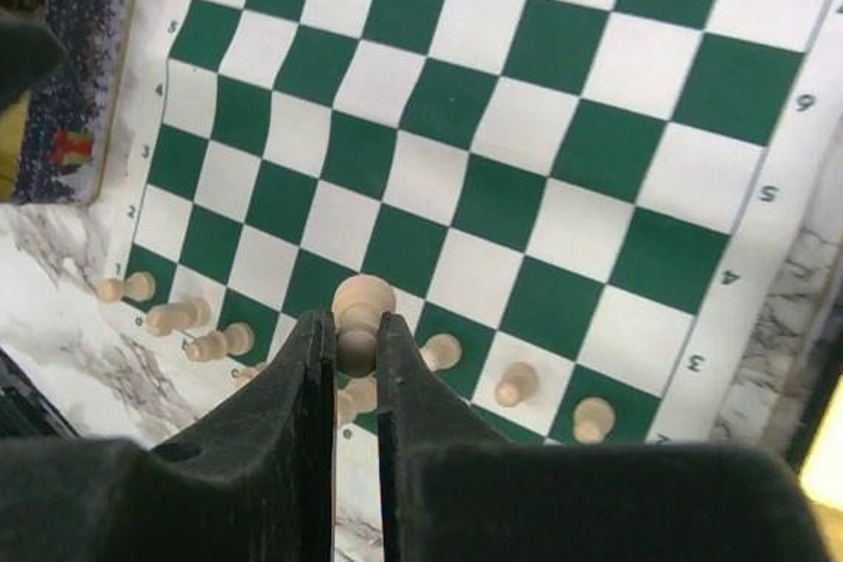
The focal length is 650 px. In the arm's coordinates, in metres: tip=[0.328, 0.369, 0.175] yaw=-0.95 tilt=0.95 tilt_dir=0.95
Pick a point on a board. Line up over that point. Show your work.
Board: pixel (495, 106)
Spot straight below the gripper: (515, 287)
Error right in the picture ≈ -0.006 m
Error up in the picture ≈ 0.081 m
Picture right, in the arm's axes = (cos(yaw), sin(yaw)) = (cos(-0.95), sin(-0.95)) = (0.582, -0.813)
Picture up, in the arm's axes = (-sin(yaw), cos(yaw)) = (0.813, 0.582)
Move = error right × picture right + error up × picture up = -0.006 × (0.582, -0.813) + 0.081 × (0.813, 0.582) = (0.062, 0.052) m
Goal = tip + move = (0.328, 0.369) + (0.062, 0.052) = (0.390, 0.421) m
Distance to move = √(0.062² + 0.052²) = 0.081 m
Lined up already (within 0.02 m)? 0.081 ≥ 0.02, so no
